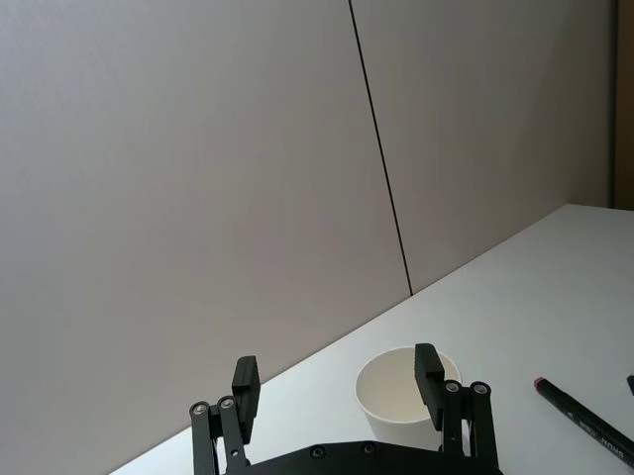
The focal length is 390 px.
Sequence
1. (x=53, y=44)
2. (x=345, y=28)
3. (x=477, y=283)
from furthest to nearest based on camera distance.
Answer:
(x=477, y=283), (x=345, y=28), (x=53, y=44)

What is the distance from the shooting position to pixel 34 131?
13.97 inches

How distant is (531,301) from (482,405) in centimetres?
44.2

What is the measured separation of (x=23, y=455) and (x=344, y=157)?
0.48m

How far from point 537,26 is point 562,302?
0.46 meters

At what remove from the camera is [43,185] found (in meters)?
0.36

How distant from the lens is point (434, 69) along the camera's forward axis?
56.6 centimetres

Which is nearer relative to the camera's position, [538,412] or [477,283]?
[538,412]

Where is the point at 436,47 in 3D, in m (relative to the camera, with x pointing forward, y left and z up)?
(0.560, -0.170, 0.267)

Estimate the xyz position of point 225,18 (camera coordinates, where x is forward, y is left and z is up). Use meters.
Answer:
(0.421, 0.101, 0.232)

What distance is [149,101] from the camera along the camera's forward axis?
39.8cm

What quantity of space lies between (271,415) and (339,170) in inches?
12.33

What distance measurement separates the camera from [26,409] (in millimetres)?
386

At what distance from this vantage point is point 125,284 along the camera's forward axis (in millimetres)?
414

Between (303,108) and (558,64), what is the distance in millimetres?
512

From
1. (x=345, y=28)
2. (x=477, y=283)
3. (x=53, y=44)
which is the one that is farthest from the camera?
(x=477, y=283)

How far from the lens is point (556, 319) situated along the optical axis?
489 mm

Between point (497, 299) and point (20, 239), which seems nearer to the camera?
point (20, 239)

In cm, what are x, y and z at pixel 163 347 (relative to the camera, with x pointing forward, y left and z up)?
(44.4, 17.7, -13.3)

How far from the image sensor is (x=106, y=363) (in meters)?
0.42

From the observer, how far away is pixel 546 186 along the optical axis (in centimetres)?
73.9

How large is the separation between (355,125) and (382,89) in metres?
0.07

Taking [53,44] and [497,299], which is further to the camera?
[497,299]
